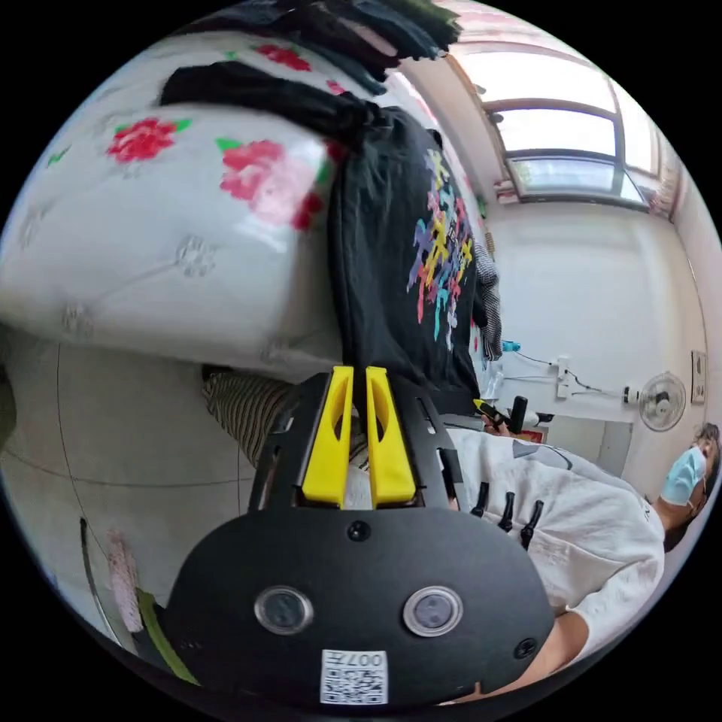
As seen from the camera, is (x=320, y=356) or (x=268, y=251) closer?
(x=268, y=251)

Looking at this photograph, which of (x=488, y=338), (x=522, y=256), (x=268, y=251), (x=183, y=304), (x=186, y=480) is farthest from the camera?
(x=522, y=256)

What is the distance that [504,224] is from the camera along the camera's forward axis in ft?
5.240

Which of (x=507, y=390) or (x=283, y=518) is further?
(x=507, y=390)

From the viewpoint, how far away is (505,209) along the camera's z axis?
155.7 centimetres

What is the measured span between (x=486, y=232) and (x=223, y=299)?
2.464 metres

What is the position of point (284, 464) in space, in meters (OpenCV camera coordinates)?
(-0.028, 0.034, 0.067)

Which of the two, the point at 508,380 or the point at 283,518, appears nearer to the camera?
the point at 283,518

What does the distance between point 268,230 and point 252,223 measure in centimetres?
1.9

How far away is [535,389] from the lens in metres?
1.397

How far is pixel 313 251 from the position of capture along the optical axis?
0.214m

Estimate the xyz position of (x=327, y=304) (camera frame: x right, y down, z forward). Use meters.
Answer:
(-0.040, -0.071, 0.234)

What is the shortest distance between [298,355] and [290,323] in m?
0.034

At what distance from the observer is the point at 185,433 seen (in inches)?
23.51

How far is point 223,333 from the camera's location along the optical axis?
6.15 inches

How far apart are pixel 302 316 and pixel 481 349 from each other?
1169mm

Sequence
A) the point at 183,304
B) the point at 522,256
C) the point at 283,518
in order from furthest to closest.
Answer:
the point at 522,256 > the point at 183,304 > the point at 283,518

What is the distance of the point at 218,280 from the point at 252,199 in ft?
0.312

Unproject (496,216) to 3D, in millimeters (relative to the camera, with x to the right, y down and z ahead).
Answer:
(1425, -1592, 1644)

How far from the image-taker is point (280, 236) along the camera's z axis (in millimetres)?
182

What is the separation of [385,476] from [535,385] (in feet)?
6.411

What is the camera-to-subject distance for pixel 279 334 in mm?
196

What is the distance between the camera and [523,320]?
4.985ft
